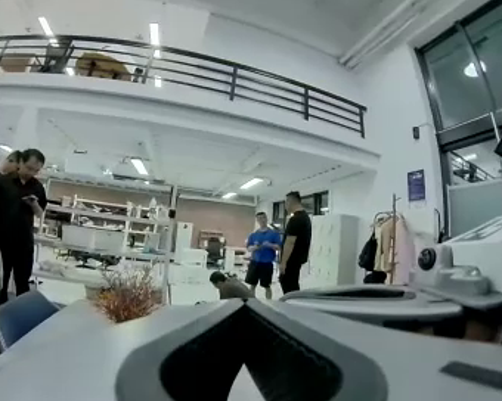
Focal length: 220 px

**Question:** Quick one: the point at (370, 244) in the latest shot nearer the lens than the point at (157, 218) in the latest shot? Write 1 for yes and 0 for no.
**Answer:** 0

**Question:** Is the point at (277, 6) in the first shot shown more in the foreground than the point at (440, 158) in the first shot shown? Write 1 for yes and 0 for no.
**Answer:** 0

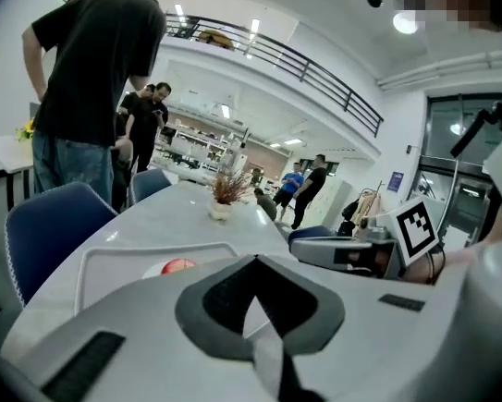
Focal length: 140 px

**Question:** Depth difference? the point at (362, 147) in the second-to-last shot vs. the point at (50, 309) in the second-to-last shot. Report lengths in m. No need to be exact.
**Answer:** ~2.7 m

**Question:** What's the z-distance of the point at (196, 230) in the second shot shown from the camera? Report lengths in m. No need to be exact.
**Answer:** ~0.5 m

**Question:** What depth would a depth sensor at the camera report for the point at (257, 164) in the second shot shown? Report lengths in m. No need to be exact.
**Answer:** ~5.3 m

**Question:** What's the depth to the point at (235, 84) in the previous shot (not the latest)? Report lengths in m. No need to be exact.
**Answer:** ~2.9 m

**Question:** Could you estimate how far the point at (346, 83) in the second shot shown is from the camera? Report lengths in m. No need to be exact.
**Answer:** ~2.2 m

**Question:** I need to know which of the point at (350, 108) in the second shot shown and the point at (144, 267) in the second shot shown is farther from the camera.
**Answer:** the point at (350, 108) in the second shot shown

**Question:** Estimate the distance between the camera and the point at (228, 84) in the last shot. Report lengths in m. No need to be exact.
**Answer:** ~2.5 m

